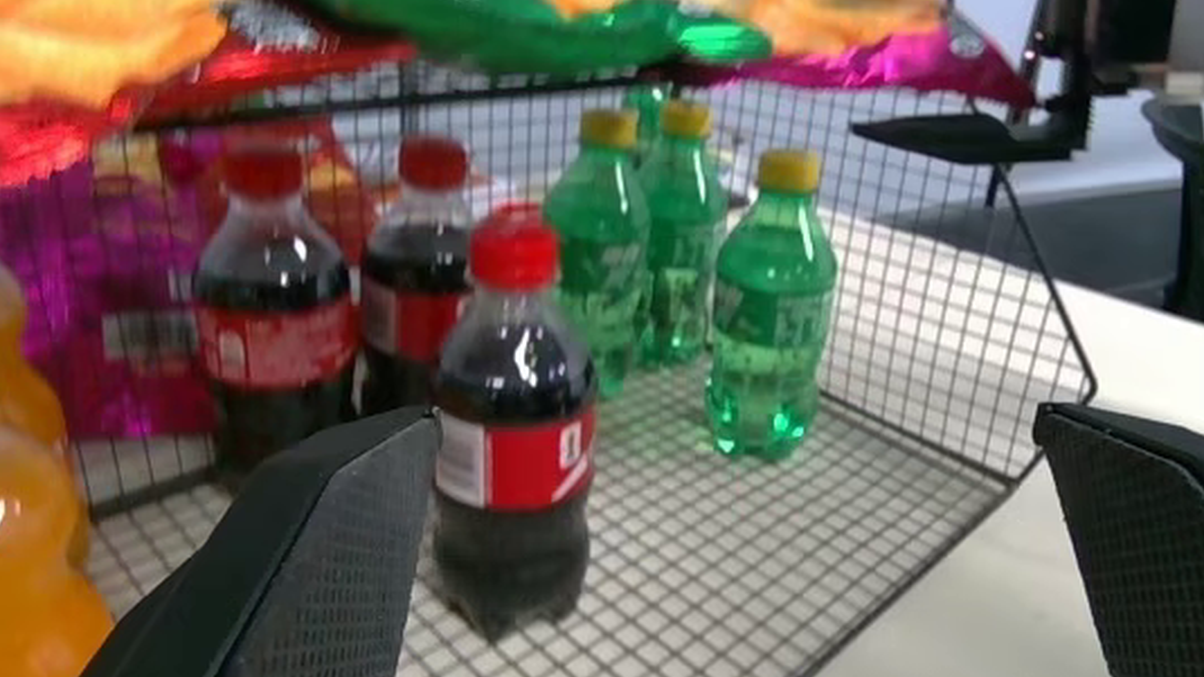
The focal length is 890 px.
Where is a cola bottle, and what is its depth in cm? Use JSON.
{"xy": [516, 385], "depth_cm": 29.4}
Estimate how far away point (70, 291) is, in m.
0.409
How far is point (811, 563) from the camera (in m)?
0.395
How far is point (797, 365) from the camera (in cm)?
43.9
